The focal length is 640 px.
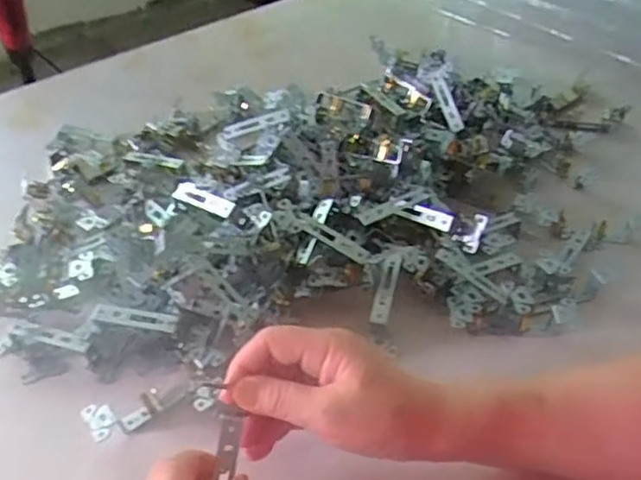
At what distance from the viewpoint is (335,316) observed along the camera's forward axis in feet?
1.776

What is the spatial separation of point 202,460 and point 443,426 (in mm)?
146

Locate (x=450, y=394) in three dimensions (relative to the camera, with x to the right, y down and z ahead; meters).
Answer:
(0.079, 0.094, 0.391)

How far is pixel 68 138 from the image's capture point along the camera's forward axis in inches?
28.44

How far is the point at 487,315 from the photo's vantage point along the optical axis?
54.1cm

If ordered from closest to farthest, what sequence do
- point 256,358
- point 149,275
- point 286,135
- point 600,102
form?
point 256,358, point 149,275, point 286,135, point 600,102

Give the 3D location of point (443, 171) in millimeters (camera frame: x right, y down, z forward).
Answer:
(125, -70, 653)

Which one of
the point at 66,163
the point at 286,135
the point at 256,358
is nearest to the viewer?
the point at 256,358

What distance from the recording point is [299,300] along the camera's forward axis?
54.0 cm

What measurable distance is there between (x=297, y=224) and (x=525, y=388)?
0.758ft

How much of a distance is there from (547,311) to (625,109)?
336 mm

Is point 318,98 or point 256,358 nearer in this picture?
point 256,358

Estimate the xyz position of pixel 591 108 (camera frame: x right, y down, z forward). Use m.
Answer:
(0.327, -0.159, 0.777)

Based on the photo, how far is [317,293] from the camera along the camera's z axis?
53.9 cm

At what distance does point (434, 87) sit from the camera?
72.9 cm

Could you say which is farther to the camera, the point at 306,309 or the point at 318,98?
the point at 318,98

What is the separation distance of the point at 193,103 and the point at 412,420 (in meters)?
0.517

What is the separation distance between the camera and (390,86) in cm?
73.7

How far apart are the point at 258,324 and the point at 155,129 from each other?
33.7 cm

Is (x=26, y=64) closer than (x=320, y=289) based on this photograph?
No

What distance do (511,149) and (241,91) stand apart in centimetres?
31.6

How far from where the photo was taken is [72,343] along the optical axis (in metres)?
0.506

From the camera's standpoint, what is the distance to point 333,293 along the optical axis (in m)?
0.541
